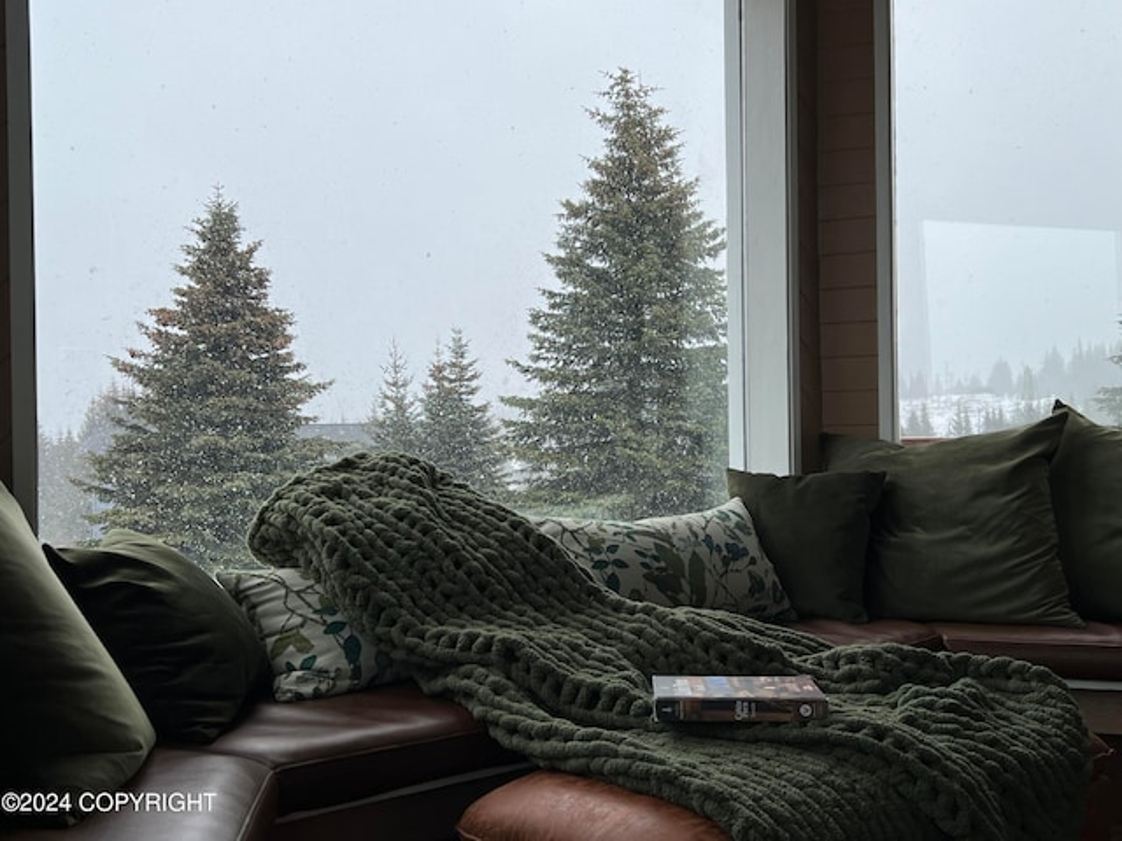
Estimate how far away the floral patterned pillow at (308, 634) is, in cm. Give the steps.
Opposite edges: (215, 573), (400, 676)
Real span ≈ 42.6 cm
Span in pixels = sqrt((400 - 215)^2 + (676 - 573)^2) = 212 px
Focal length ≈ 1180 px
Distance from the camera = focal length * real span / span in pixels = 1180 * 42.6 / 212 = 237.1 cm
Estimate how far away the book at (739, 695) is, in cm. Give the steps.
Opposite edges: (651, 699), (826, 699)
Real span ≈ 29.3 cm
Span in pixels = 826 - 651 = 175 px
Distance from the camera = focal length * real span / span in pixels = 1180 * 29.3 / 175 = 197.6 cm
